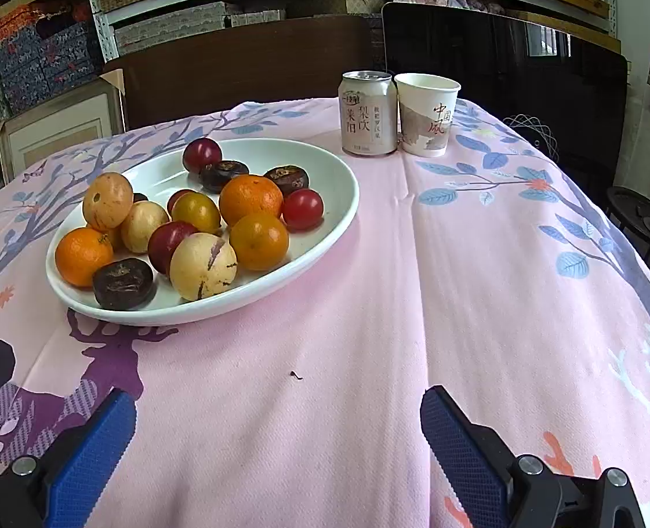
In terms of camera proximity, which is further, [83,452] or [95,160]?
[95,160]

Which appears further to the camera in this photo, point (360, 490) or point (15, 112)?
point (15, 112)

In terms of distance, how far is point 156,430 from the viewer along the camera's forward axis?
15.4 cm

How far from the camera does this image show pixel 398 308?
0.212m

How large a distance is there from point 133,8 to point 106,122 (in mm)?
419

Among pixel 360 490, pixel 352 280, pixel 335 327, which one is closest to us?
pixel 360 490

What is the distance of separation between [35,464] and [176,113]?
1.218m

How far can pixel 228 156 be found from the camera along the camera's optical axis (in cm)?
35.8

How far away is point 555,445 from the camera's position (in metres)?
0.132

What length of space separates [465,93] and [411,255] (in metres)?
0.964

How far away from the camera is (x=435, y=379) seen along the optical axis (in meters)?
0.172

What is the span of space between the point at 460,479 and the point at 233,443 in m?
0.111

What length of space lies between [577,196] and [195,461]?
1.274 ft

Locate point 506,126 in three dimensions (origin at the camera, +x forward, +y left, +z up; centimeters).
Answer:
(44.5, -26.8, 20.2)

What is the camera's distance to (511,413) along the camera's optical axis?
149mm

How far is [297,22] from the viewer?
923mm

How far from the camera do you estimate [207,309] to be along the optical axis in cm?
17.7

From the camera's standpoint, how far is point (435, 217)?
0.916ft

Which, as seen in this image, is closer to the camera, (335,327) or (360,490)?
(360,490)

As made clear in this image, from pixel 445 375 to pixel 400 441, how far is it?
0.044 metres

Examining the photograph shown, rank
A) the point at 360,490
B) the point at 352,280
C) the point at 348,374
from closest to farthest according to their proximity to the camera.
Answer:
the point at 360,490 < the point at 348,374 < the point at 352,280

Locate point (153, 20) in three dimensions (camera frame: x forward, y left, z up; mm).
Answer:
(902, 539, 848)

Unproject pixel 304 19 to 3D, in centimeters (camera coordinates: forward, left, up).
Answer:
(91.8, 3.8, 75.8)
